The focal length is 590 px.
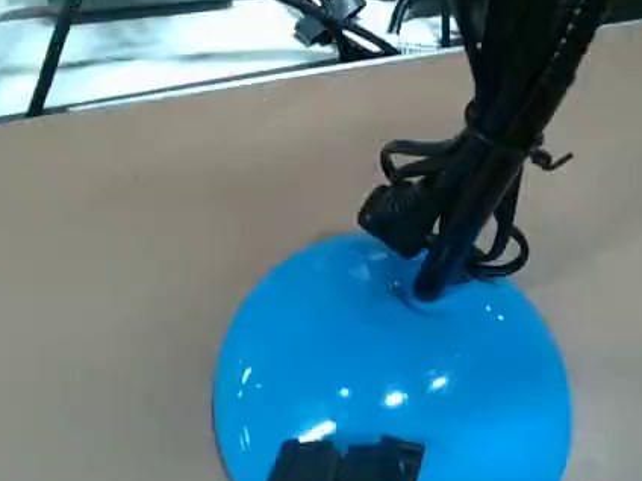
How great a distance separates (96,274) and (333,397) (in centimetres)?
10.9

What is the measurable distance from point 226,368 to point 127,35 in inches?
7.81

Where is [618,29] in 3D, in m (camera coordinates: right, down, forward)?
(0.185, -0.131, 0.357)

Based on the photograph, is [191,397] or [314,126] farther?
[314,126]

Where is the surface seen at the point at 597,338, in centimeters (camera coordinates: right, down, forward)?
(12.3, 4.3, 24.7)

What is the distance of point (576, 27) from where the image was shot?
12.5cm

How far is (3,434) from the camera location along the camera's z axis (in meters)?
0.21

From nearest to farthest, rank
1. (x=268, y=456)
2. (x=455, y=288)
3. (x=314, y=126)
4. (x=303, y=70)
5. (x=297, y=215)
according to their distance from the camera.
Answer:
(x=268, y=456) → (x=455, y=288) → (x=297, y=215) → (x=314, y=126) → (x=303, y=70)

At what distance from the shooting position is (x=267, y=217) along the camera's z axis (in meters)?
0.27

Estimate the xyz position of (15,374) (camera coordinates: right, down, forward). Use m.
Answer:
(-0.112, 0.050, 0.222)

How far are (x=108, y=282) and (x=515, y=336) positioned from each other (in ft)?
0.55

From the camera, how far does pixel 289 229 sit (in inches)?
10.37

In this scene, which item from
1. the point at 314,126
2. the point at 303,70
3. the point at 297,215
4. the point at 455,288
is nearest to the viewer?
the point at 455,288

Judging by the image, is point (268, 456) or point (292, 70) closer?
point (268, 456)

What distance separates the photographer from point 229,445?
20.7cm

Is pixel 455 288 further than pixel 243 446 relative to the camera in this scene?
Yes

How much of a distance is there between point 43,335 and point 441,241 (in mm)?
155

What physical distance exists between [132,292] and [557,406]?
17.6cm

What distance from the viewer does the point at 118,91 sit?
0.31 meters

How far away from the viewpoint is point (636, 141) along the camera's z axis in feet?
1.02

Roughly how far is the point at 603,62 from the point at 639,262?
136mm

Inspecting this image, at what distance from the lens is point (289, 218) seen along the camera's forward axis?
0.873 feet

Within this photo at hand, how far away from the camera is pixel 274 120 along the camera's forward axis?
0.29m
